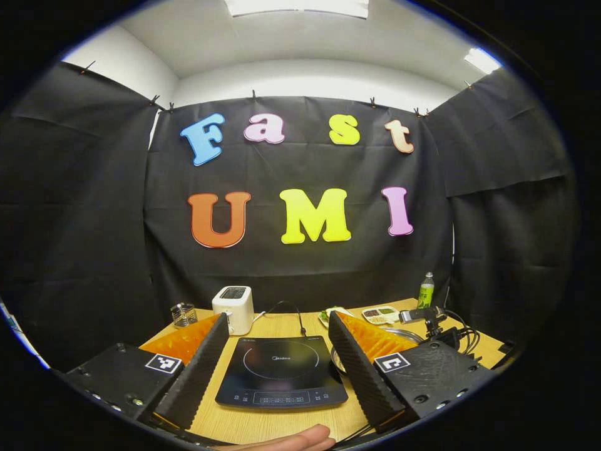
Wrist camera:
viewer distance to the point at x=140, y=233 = 742 millimetres
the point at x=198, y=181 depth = 888 millimetres
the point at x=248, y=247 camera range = 897 millimetres
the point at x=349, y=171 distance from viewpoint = 1005 millimetres
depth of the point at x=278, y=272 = 905 millimetres
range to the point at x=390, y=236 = 957 millimetres
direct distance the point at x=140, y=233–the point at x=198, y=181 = 426 millimetres
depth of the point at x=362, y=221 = 968 millimetres
